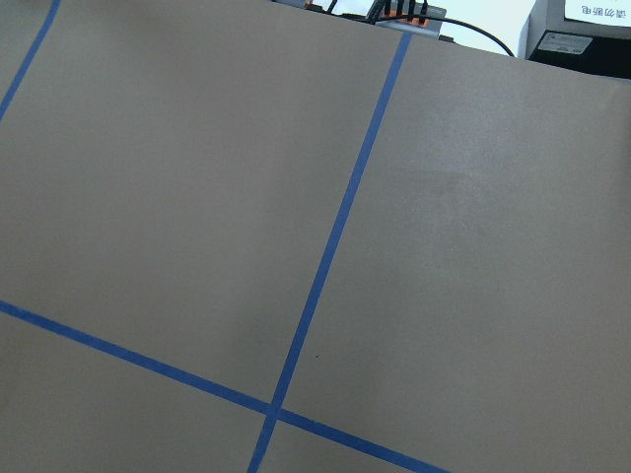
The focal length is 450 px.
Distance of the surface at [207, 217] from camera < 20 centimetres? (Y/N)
N
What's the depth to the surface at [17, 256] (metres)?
About 0.461 metres from the camera.
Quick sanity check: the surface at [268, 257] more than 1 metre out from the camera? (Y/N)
N
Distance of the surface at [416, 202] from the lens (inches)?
That's 17.3 inches.
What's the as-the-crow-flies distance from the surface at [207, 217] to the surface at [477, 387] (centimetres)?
My estimate is 29.7 centimetres.
